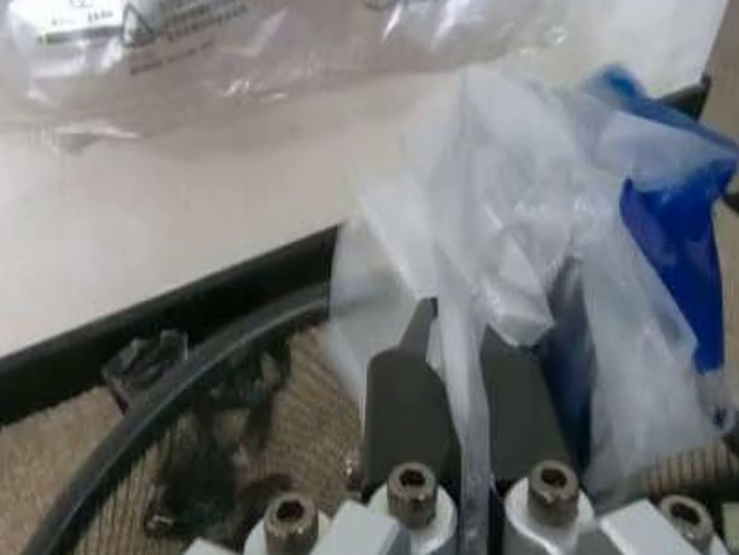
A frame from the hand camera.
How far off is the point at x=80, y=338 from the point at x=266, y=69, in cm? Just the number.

23.4

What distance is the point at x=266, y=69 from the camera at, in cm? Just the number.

34.9

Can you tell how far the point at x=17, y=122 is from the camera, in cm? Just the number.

32.2

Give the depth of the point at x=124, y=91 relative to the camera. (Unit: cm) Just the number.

32.9

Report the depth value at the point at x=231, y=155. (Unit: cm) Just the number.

43.6

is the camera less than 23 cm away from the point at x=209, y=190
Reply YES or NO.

NO

